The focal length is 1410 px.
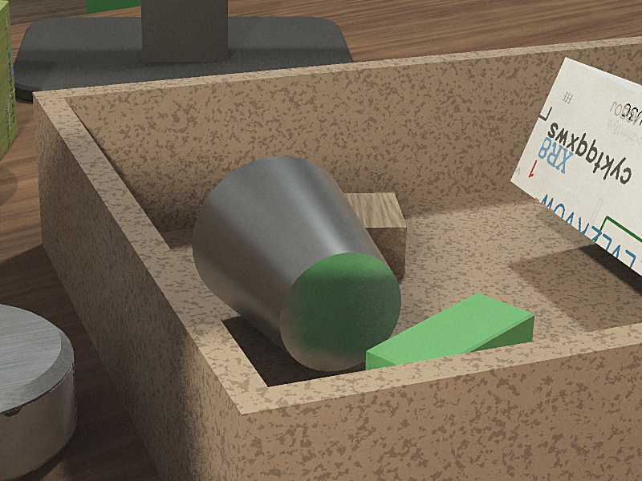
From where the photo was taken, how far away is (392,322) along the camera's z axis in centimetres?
53.3

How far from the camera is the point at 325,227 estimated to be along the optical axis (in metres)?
0.529

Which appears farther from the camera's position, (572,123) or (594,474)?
(572,123)

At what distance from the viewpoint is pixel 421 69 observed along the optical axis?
2.274 feet

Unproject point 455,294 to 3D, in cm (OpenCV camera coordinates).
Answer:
(5.9, 2.4, 62.0)

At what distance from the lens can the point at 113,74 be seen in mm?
883

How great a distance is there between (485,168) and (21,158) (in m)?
0.253

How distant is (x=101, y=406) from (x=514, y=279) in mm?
204

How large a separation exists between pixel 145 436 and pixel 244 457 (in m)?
0.123

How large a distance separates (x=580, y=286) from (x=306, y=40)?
1.284 feet

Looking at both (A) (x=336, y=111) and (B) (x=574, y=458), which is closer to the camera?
(B) (x=574, y=458)

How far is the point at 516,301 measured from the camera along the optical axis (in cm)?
61.5

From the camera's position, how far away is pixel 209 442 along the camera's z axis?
0.419 meters

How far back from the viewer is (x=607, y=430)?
1.425 feet

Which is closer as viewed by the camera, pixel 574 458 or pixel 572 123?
pixel 574 458

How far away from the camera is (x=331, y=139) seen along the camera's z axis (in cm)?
69.0

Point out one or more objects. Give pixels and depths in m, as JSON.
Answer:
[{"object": "cup", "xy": [296, 262], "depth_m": 0.516}]

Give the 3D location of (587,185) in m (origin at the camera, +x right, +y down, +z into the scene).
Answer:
(0.113, -0.023, 0.599)
